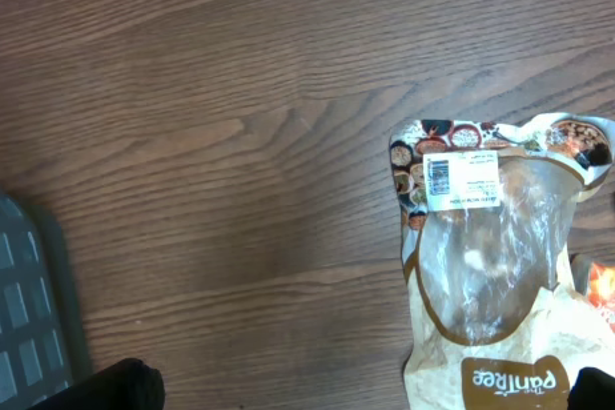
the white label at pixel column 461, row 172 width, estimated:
4.8 centimetres
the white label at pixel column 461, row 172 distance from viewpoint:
28.6 centimetres
